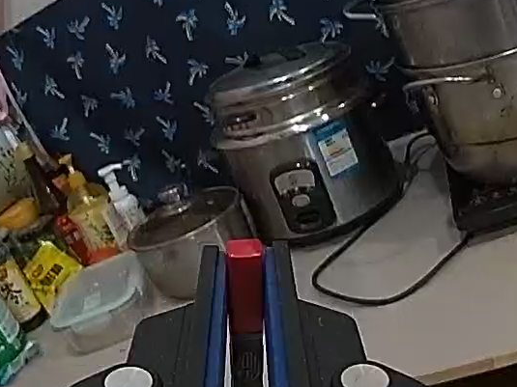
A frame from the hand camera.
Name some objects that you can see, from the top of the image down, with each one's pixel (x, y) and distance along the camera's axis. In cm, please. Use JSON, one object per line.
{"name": "silver rice cooker", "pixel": [295, 133], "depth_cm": 81.5}
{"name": "stainless steel pot", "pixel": [170, 244], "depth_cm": 84.2}
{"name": "clear plastic container", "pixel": [99, 307], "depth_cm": 80.1}

